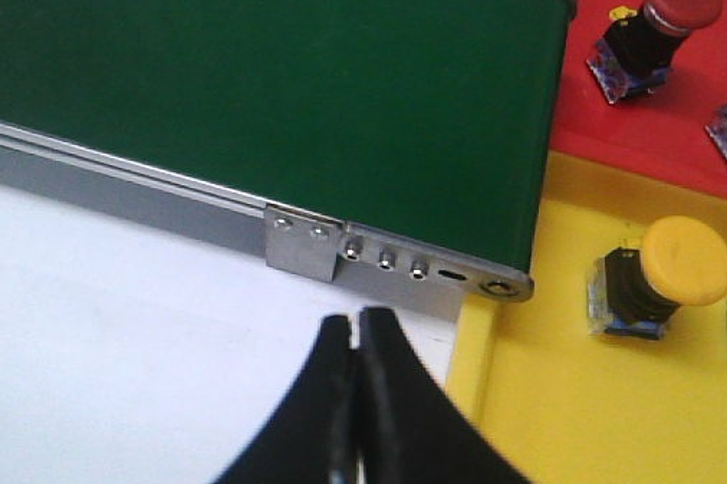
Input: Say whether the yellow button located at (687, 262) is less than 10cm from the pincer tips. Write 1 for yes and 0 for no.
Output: 0
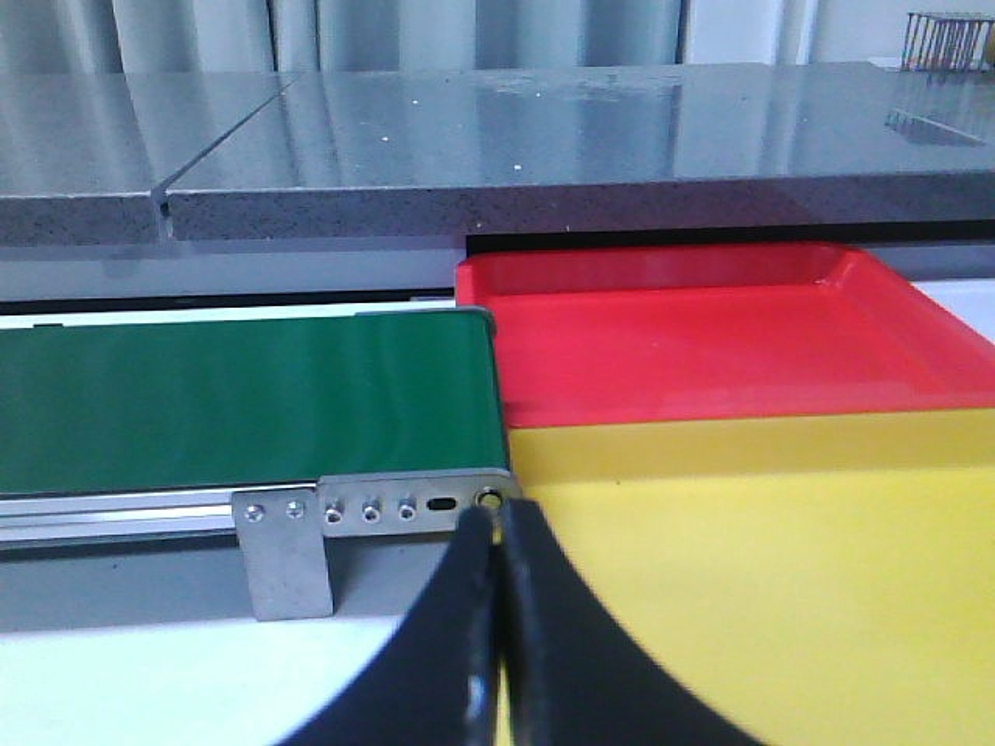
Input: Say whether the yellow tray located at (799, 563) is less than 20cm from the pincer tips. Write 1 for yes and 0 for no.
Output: 0
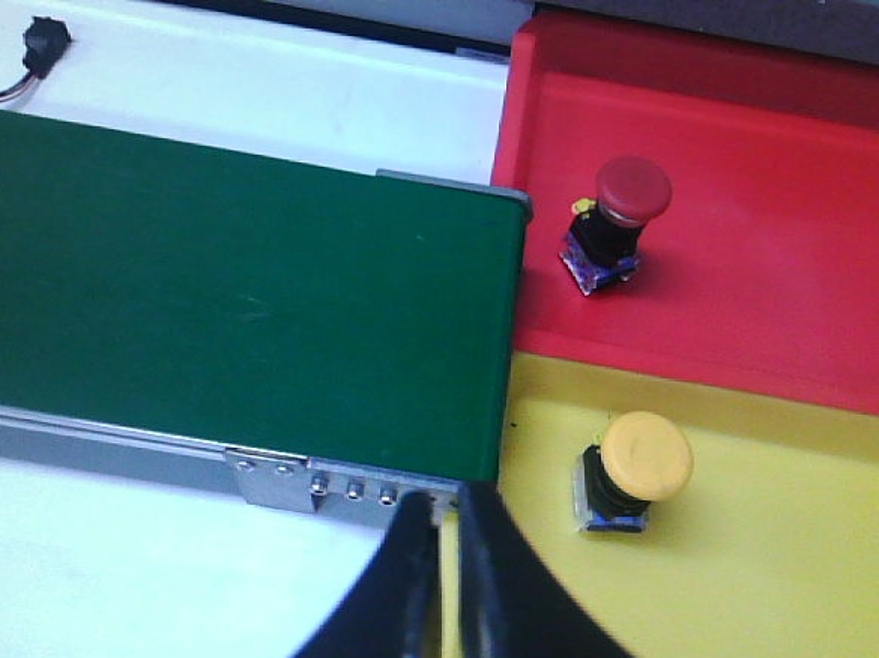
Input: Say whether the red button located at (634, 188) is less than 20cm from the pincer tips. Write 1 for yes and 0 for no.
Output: 0
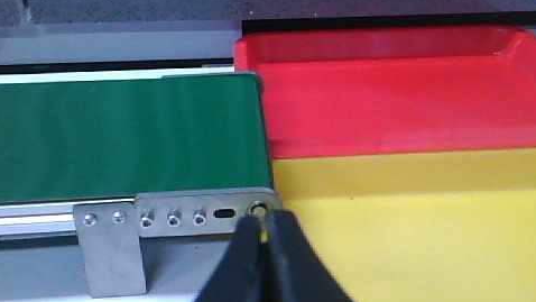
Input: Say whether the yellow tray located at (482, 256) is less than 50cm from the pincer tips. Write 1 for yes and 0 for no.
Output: 1
